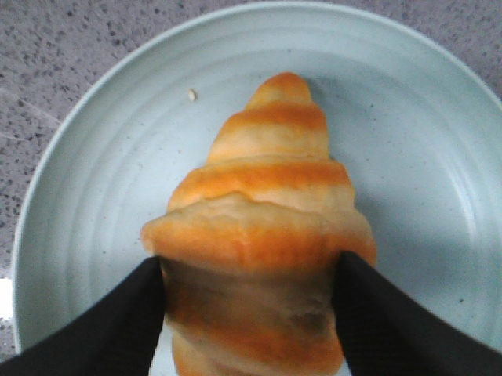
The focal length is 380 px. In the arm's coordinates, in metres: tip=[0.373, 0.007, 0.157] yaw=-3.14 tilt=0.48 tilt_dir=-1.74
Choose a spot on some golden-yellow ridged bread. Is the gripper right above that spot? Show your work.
Golden-yellow ridged bread: at (256, 226)
Going straight down, the gripper lands at: (256, 284)
Gap right in the image ≈ 0.000 m
Gap up in the image ≈ 0.017 m
Image right, in the arm's axes = (cos(yaw), sin(yaw)) = (cos(-3.14), sin(-3.14)) = (-1.000, -0.002)
Image up, in the arm's axes = (-sin(yaw), cos(yaw)) = (0.002, -1.000)
Move = gap right * image right + gap up * image up = 0.000 * (-1.000, -0.002) + 0.017 * (0.002, -1.000) = (0.000, -0.017) m
Target = tip + move = (0.373, 0.007) + (0.000, -0.017) = (0.373, -0.010) m
Distance to move = sqrt(0.000^2 + (-0.017)^2) = 0.017 m
Lined up (within 0.02 m)? 0.017 < 0.02, so yes
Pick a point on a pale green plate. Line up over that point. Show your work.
Pale green plate: at (416, 121)
Going straight down, the gripper lands at: (256, 284)
Gap right in the image ≈ 0.076 m
Gap up in the image ≈ 0.061 m
Image right, in the arm's axes = (cos(yaw), sin(yaw)) = (cos(-3.14), sin(-3.14)) = (-1.000, -0.002)
Image up, in the arm's axes = (-sin(yaw), cos(yaw)) = (0.002, -1.000)
Move = gap right * image right + gap up * image up = 0.076 * (-1.000, -0.002) + 0.061 * (0.002, -1.000) = (-0.076, -0.061) m
Target = tip + move = (0.373, 0.007) + (-0.076, -0.061) = (0.297, -0.054) m
Distance to move = sqrt((-0.076)^2 + (-0.061)^2) = 0.097 m
Lined up before moving (within 0.02 m)? 0.097 >= 0.02, so no
